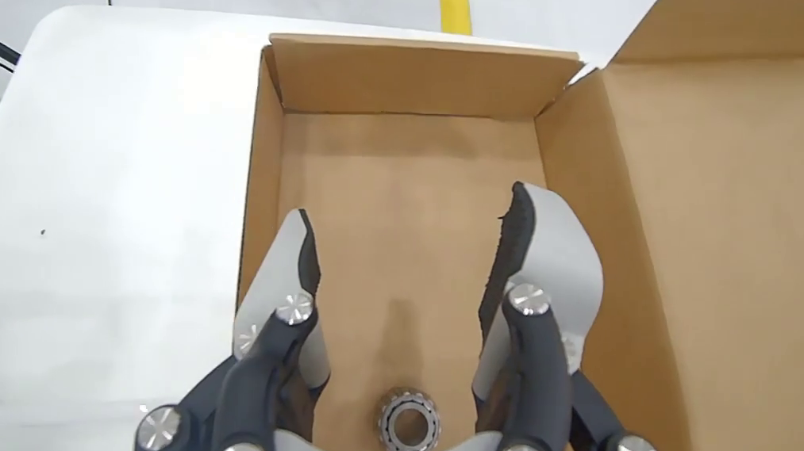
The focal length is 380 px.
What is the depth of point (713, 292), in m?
0.19
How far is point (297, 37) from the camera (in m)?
0.23
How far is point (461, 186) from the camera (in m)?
0.28
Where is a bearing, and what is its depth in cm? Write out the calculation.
Location: (408, 423)
Edge pixels: (378, 424), (440, 424)
Apparent span = 440 - 378 = 62 px
Actual span ≈ 3.4 cm
Depth = focal length · actual span / apparent span = 380 · 3.4 / 62 = 20.8 cm
